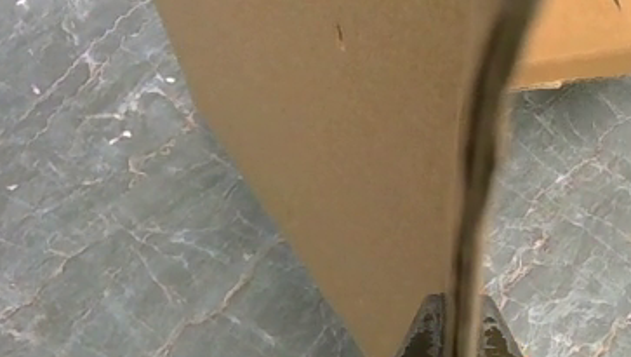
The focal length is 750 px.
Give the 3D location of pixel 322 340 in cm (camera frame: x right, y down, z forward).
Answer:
(0.4, 6.2, 29.2)

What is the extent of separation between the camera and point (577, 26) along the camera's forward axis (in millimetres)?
345

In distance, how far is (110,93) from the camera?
345mm

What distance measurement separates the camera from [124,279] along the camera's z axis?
0.306 metres

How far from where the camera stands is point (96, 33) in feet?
1.181

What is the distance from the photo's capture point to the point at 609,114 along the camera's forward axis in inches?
13.34

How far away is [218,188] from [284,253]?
0.132ft

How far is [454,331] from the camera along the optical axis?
0.121 metres

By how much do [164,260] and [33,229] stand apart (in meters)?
0.051

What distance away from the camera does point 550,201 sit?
318 mm

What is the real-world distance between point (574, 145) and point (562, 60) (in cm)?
4.2

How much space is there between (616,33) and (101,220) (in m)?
0.242

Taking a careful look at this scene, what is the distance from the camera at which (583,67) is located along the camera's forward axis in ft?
1.112

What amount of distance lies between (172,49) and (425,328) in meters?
0.258

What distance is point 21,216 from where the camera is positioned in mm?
319

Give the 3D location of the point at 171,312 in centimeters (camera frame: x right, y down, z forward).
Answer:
(-5.3, 5.1, 29.9)

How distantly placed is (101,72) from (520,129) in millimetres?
185

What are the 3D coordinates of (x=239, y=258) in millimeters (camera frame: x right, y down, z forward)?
(-29, 32, 308)
